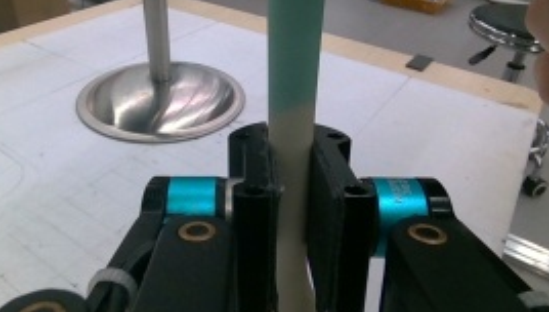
### what is distance of pixel [166, 111] to the camera
Answer in cm. Just the number.
36.2

### How much extra distance from the camera does pixel [441, 52] have compared with pixel [74, 138]? Answer in cm. Just the number.
179.6

### At what distance from the camera does pixel [271, 253] appear? Answer in cm. Just the number.
7.9

### Which has the larger distance to the camera, pixel [33, 177] or pixel [62, 19]?
pixel [62, 19]

### How far off is pixel [271, 253] from pixel [74, 138]? Answer in cm. Just the number.
29.8

